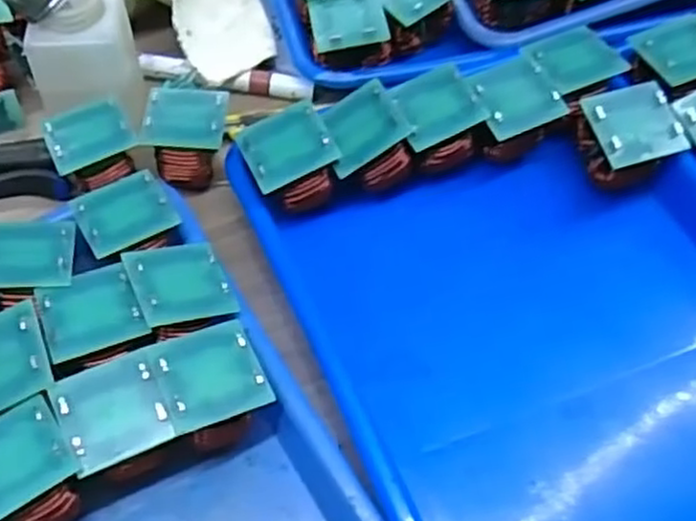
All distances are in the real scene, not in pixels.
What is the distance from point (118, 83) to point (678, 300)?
1.118 feet

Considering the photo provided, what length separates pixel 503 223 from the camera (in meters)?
0.46

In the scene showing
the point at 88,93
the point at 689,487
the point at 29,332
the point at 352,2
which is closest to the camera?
the point at 29,332

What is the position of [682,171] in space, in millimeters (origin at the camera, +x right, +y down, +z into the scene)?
(188, -50, 442)

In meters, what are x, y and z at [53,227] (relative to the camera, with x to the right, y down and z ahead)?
(-0.153, -0.017, 0.372)

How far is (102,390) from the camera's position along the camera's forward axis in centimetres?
31.9

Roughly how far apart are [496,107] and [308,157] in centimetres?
11.2

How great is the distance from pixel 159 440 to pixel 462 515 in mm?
143

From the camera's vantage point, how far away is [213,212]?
446 mm

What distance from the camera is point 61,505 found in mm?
308

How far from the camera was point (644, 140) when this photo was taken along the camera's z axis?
43.1cm

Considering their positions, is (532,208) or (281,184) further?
(532,208)

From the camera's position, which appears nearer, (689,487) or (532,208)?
(689,487)

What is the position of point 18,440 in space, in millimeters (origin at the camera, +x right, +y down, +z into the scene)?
(-144, 79, 309)

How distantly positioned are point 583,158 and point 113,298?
0.29m

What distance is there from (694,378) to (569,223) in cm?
11.0

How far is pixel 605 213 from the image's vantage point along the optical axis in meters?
0.46

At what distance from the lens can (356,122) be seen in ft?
1.37

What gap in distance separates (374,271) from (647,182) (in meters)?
0.17

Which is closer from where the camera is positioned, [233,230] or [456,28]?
[233,230]

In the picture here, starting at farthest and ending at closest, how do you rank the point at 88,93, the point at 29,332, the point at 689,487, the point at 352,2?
the point at 352,2, the point at 88,93, the point at 689,487, the point at 29,332

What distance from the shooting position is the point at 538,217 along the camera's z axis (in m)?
0.46

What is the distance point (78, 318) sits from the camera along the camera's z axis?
1.121 ft
